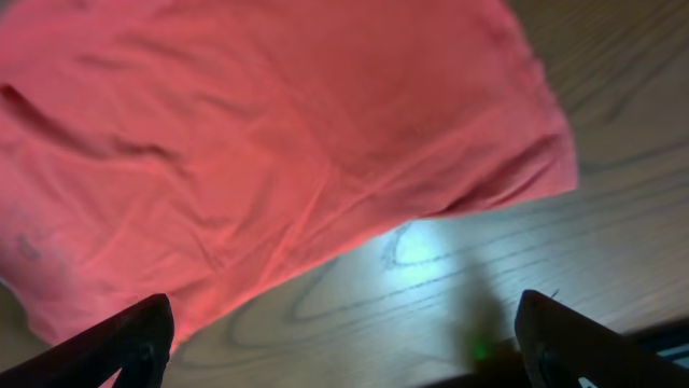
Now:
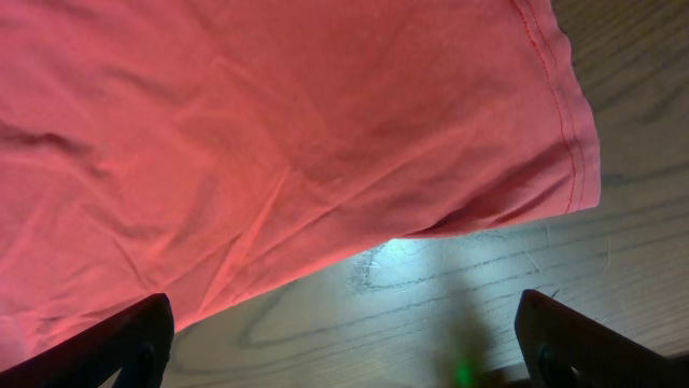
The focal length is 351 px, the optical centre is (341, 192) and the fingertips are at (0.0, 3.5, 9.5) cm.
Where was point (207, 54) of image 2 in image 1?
[271, 83]
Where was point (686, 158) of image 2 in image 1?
[643, 148]
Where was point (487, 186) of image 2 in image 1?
[486, 175]
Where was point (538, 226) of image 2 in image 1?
[531, 207]
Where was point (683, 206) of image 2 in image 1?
[646, 188]
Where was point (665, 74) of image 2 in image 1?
[616, 85]
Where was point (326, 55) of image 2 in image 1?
[359, 80]
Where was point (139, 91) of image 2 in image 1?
[221, 110]
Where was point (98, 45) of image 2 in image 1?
[194, 79]
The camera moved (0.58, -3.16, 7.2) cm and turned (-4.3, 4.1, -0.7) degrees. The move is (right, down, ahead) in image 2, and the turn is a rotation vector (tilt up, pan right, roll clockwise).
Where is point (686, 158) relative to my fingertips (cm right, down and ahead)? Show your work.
In image 1: (643, 148)
Lens distortion: small
Without the rotation = (643, 148) rotated by (4.3, -4.1, 0.7) degrees = (605, 128)
Parallax in x = 605 − 686 = -81 px
Pixels from centre = 605 − 341 = 264 px
Depth = (focal length × move right − pixels from centre × move ahead) ÷ parallax = (351 × 0.58 − 264 × 7.2) ÷ (-81) = (203.58 − 1900.8) ÷ (-81) = -1697.22 ÷ (-81) = 21.0 cm
Right of the camera ≈ 20.9 cm
Down from the camera ≈ -2.0 cm
From the fingertips = (right, down, depth) − fingertips = (20.9, -2.0, 21.0) − (0.0, 3.5, 9.5) = (20.9, -5.5, 11.5) cm
Between the fingers? no
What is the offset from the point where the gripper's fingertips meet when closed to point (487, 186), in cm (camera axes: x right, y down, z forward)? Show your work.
In image 1: (486, 175)
Lens distortion: small
Without the rotation = (486, 175) rotated by (4.3, -4.1, 0.7) degrees = (459, 151)
Parallax in y = 151 − 186 = -35 px
Pixels from centre = 151 − 192 = -41 px
Depth = (focal length × move down − pixels from centre × move ahead) ÷ parallax = (351 × (-3.16) − (-41) × 7.2) ÷ (-35) = (-1109.16 − (-295.2)) ÷ (-35) = -813.96 ÷ (-35) = 23.3 cm
Right of the camera = (x − centre x) × depth ÷ focal length = (487 − 341) × 23.3 ÷ 351 = 9.7 cm
Down from the camera = (y − centre y) × depth ÷ focal length = (186 − 192) × 23.3 ÷ 351 = -0.4 cm
From the fingertips = (right, down, depth) − fingertips = (9.7, -0.4, 23.3) − (0.0, 3.5, 9.5) = (9.7, -3.9, 13.8) cm
Between the fingers? no
